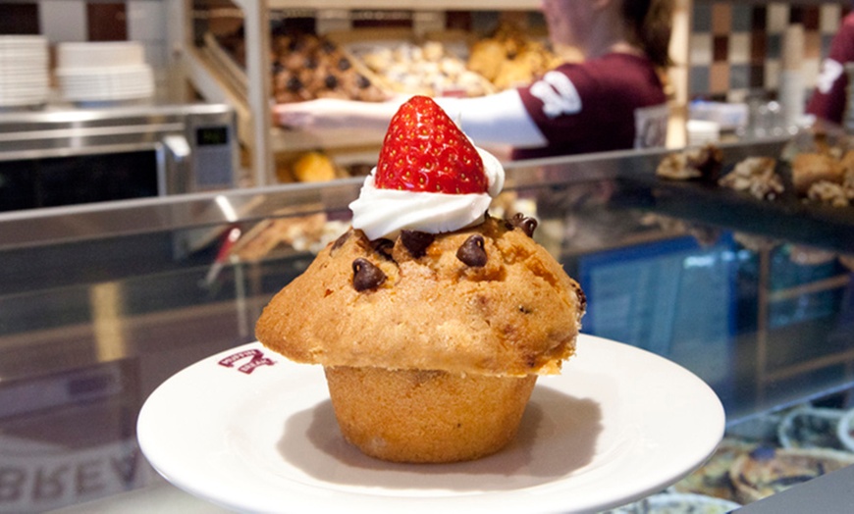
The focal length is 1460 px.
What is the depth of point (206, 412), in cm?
44.7
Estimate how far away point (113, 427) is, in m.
0.456
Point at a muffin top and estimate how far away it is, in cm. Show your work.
Location: (430, 304)
Opposite edges: (262, 313), (583, 298)
Size in pixels = √((583 − 262)² + (313 − 298)²) = 321 px
Real size ≈ 9.9 cm
Depth = focal length × real size ÷ size in pixels = 1460 × 9.9 ÷ 321 = 45.0 cm
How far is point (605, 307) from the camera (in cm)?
58.2
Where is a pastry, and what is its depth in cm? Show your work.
Location: (430, 302)
Opposite edges: (424, 461), (436, 105)
Size in pixels = √((436 − 424)² + (461 − 105)²) = 356 px
Real size ≈ 11.1 cm
Depth = focal length × real size ÷ size in pixels = 1460 × 11.1 ÷ 356 = 45.5 cm
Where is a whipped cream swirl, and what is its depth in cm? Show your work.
Location: (422, 206)
Opposite edges: (353, 220), (501, 190)
Size in pixels = √((501 − 353)² + (220 − 190)²) = 151 px
Real size ≈ 4.7 cm
Depth = focal length × real size ÷ size in pixels = 1460 × 4.7 ÷ 151 = 45.4 cm
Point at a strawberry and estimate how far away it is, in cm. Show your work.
Location: (428, 153)
Opposite edges: (388, 130), (488, 186)
Size in pixels = √((488 − 388)² + (186 − 130)²) = 115 px
Real size ≈ 3.6 cm
Depth = focal length × real size ÷ size in pixels = 1460 × 3.6 ÷ 115 = 45.7 cm
